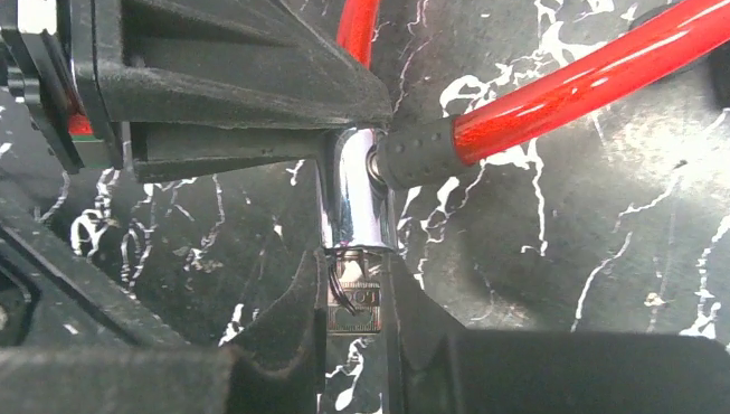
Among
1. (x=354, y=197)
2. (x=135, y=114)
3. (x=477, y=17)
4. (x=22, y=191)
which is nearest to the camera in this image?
(x=135, y=114)

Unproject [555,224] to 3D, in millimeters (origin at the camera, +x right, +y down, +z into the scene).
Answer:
(86, 8, 219)

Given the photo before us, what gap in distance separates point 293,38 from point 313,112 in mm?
24

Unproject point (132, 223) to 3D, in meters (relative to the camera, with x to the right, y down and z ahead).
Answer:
(-0.152, 0.010, 0.316)

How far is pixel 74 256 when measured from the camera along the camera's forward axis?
13.38 inches

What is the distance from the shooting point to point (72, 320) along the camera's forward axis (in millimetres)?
349

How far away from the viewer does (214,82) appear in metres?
0.12

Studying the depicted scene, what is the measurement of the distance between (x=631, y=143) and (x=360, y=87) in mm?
129

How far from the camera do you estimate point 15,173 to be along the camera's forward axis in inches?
14.15

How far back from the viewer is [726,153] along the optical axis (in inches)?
7.58

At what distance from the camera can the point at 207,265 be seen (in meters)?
0.29

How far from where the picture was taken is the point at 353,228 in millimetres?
142

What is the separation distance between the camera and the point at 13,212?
362 mm

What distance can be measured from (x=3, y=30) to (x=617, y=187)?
0.705 feet

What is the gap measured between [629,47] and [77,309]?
37.2cm

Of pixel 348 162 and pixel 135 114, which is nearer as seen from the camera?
pixel 135 114

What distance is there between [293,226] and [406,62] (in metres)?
0.11

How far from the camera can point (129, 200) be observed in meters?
0.32

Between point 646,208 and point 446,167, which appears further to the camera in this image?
point 646,208

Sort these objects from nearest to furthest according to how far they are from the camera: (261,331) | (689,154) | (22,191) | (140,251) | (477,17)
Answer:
(261,331)
(689,154)
(477,17)
(140,251)
(22,191)

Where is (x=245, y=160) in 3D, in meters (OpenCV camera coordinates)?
(-0.041, -0.016, 0.166)

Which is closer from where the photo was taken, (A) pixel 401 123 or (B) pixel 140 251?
(A) pixel 401 123

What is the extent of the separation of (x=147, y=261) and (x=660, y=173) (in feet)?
0.96
